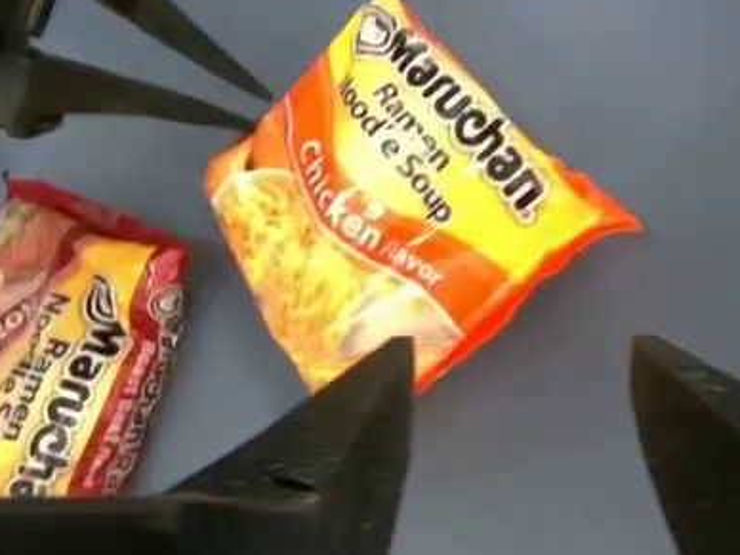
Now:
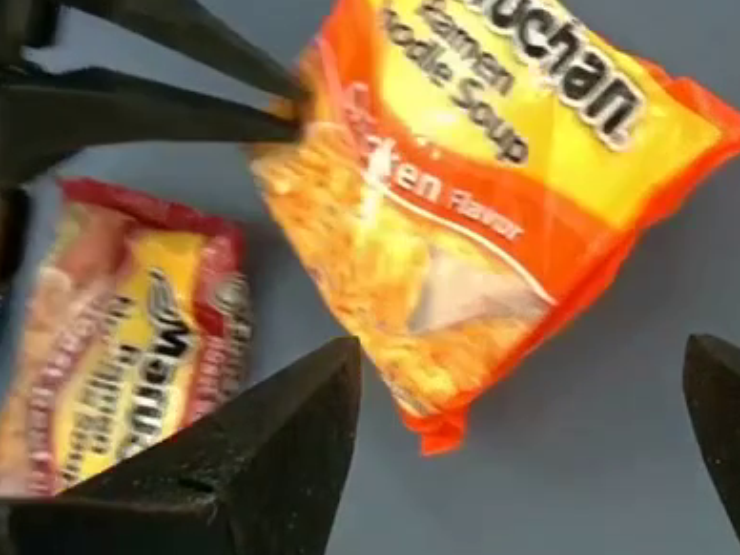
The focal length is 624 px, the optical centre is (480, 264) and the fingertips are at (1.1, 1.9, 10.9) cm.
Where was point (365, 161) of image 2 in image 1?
[315, 209]
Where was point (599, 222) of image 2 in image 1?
[503, 275]
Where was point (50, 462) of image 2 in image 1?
out of view
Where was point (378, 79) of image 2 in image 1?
[333, 142]
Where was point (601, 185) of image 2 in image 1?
[508, 248]
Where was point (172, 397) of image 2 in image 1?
[95, 393]
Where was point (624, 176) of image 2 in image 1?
[526, 242]
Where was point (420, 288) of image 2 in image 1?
[352, 318]
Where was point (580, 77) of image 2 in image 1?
[501, 164]
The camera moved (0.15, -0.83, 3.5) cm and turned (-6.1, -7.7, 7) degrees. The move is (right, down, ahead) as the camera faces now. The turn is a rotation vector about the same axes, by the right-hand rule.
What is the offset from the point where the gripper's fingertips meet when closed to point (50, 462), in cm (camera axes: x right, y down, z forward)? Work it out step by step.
Same point in image 1: out of view, so can't triangulate
Depth by eye ≈ 21.6 cm
Right of the camera ≈ -15.1 cm
Down from the camera ≈ 7.0 cm
Offset = (right, down, depth) - fingertips = (-15.1, 7.0, 21.6) - (1.1, 1.9, 10.9) = (-16.2, 5.1, 10.7) cm
Is that point where the fingertips would close? no
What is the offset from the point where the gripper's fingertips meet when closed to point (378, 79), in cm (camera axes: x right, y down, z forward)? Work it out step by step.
Same point in image 1: (333, 142)
Lens distortion: small
With the camera's turn undone = (333, 142) rotated by (6.1, 7.7, -7) degrees = (399, 89)
Parallax in x = 399 - 378 = 21 px
Pixels from centre = 399 - 480 = -81 px
Depth = (focal length × move right - pixels from centre × move ahead) / parallax = (624 × 0.15 - (-81) × 3.5) / 21 = (93.6 - (-283.5)) / 21 = 377.1 / 21 = 18.0 cm
Right of the camera = (x - centre x) × depth / focal length = (378 - 480) × 18.0 / 624 = -2.9 cm
Down from the camera = (y - centre y) × depth / focal length = (79 - 264) × 18.0 / 624 = -5.3 cm
Offset = (right, down, depth) - fingertips = (-2.9, -5.3, 18.0) - (1.1, 1.9, 10.9) = (-4.0, -7.2, 7.1) cm
Is that point where the fingertips would close? no
